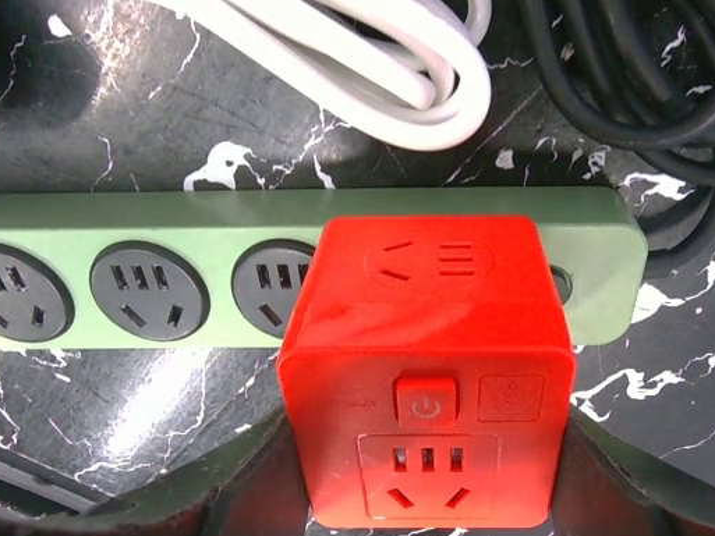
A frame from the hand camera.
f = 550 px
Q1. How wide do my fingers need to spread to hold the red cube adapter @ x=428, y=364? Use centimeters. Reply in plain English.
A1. For the red cube adapter @ x=428, y=364, the width is 5.8 cm.

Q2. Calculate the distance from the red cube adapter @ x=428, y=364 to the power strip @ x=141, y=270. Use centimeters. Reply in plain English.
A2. The distance of the red cube adapter @ x=428, y=364 from the power strip @ x=141, y=270 is about 11.1 cm.

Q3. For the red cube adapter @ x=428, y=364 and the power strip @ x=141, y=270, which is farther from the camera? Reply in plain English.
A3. Depth comparison of the red cube adapter @ x=428, y=364 and the power strip @ x=141, y=270: the farther is the power strip.

